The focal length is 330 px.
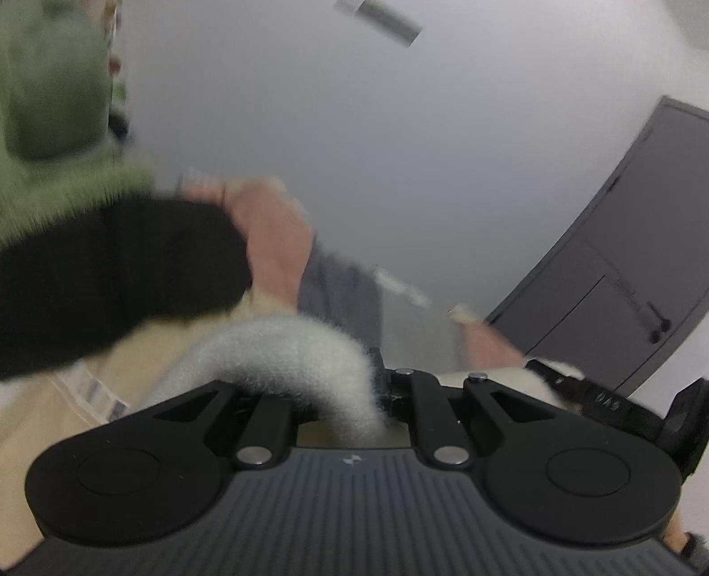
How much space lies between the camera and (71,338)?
19.9 centimetres

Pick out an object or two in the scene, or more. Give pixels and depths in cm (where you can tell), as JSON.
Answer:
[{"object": "fluffy white garment", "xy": [291, 355]}, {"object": "dark door", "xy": [631, 256], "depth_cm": 105.5}]

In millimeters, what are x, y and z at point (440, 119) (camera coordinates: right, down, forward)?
(345, -673, 1183)

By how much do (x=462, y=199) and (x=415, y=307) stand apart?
100.0cm

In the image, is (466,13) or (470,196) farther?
(470,196)

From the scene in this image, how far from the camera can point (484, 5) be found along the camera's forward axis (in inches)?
34.40

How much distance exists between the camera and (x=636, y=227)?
1059 millimetres

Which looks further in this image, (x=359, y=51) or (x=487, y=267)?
(x=487, y=267)

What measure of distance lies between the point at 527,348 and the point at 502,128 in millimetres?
1003

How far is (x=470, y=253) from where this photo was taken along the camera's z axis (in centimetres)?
154.6

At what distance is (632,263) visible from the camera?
104.1cm

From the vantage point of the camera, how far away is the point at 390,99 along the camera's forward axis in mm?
1144

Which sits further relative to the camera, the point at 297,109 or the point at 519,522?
the point at 297,109

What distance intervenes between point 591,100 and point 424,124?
2.754 feet

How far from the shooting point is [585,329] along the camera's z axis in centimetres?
116.3

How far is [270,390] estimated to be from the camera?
0.293 feet

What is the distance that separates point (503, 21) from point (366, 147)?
2.665ft

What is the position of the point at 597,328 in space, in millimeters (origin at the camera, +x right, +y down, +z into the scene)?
(1006, 173, 1108)
